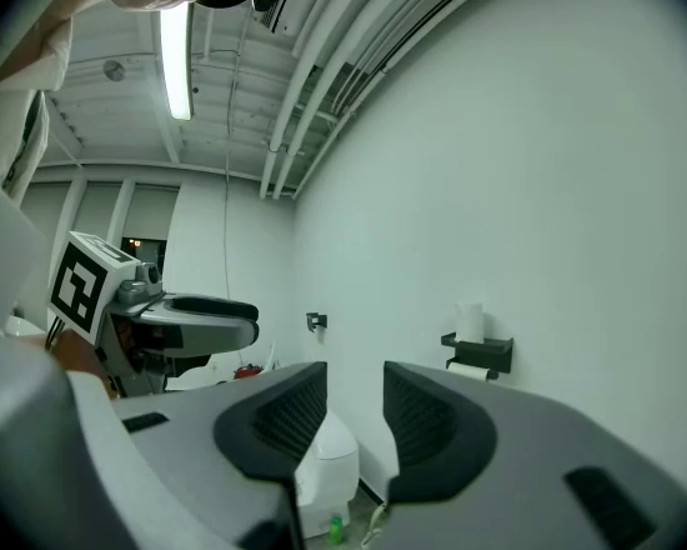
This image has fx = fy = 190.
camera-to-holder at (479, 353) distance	14.9 in
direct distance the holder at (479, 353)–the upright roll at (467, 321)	3.4 in
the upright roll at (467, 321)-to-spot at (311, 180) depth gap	57.7 in
